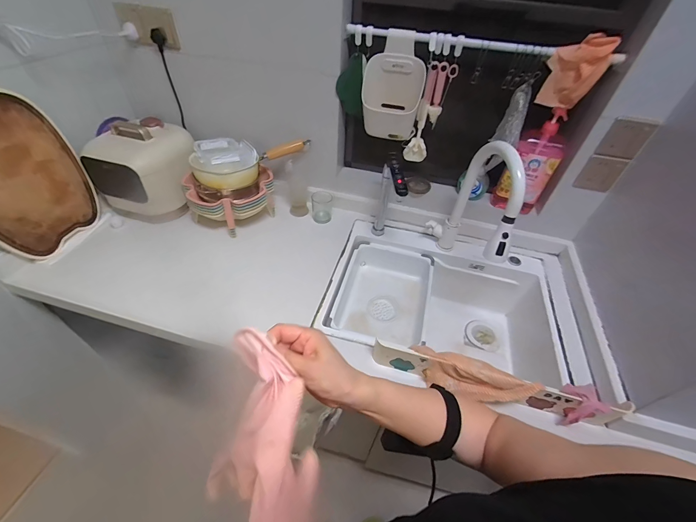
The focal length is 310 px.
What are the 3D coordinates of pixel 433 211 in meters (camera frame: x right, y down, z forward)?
(0.271, -0.157, 0.988)

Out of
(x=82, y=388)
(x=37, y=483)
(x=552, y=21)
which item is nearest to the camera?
(x=552, y=21)

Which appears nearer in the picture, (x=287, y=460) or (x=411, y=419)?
(x=287, y=460)

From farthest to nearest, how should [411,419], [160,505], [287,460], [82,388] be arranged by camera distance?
[160,505] > [82,388] > [411,419] > [287,460]

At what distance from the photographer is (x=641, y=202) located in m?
0.840

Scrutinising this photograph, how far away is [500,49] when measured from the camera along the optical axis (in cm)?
69.5

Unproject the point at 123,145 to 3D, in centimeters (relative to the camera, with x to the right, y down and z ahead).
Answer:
(-61.1, -31.4, 84.4)

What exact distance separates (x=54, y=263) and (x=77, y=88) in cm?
49.3

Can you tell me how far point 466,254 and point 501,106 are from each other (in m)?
0.416

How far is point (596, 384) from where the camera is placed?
2.220ft

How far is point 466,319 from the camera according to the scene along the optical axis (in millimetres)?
1050

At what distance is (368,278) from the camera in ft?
3.457

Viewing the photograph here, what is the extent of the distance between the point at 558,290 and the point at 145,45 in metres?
1.353

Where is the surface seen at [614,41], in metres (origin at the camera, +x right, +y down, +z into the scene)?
(0.536, -0.442, 0.626)

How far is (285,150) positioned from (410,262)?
1.712 feet

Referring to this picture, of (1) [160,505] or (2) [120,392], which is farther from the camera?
(1) [160,505]

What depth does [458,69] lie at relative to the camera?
76.8cm

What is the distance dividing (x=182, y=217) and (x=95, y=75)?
1.521ft

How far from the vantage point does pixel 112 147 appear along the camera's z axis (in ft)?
2.732

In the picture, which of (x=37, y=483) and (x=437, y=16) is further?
(x=37, y=483)

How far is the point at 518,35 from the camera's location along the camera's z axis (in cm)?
90.9

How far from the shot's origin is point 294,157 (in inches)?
37.62

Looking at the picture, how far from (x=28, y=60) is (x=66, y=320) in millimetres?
706
